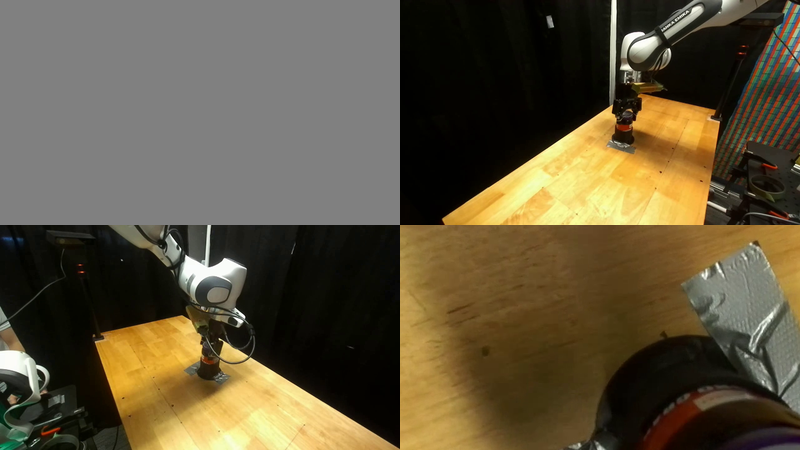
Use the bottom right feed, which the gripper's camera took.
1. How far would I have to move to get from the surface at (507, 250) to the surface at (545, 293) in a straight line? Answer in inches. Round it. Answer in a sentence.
The surface at (507, 250) and the surface at (545, 293) sit about 1 in from each other.
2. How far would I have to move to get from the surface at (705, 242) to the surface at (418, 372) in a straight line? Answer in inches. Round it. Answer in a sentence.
The surface at (705, 242) and the surface at (418, 372) sit about 6 in from each other.
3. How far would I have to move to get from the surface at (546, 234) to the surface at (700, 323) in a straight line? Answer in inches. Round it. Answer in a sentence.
The surface at (546, 234) and the surface at (700, 323) sit about 4 in from each other.
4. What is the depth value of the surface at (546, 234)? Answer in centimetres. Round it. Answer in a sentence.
The distance from the camera to the surface at (546, 234) is 24 cm.
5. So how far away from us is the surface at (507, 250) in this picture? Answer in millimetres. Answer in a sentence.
The depth of the surface at (507, 250) is 239 mm.
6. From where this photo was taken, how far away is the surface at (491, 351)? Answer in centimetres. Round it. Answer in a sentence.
Measured from the camera, the surface at (491, 351) is 24 cm away.
